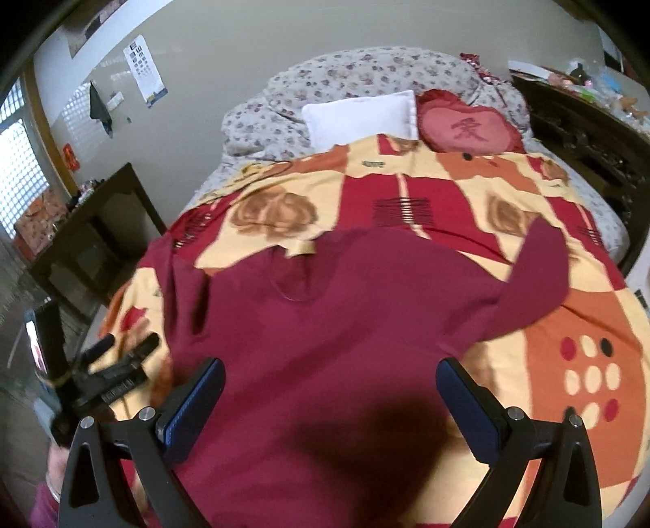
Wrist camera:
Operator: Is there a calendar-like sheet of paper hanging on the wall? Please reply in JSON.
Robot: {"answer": "yes"}
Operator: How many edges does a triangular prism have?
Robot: Nine edges
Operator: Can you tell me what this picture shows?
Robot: A bedroom seen from a gripper's camera, with a long-sleeved maroon top spread out on a bed covered by a colorful patterned blanket, and pillows at the far end.
Operator: Quick one: depth of pixel 458,146? Round it.
Robot: 66 cm
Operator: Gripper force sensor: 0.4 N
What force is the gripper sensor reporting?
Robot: 0.4 N
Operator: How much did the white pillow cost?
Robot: The photo can't tell me that.
Operator: How far is the red heart cushion @ 467,130 from me, looking through this camera? Round it.
Robot: 64 cm
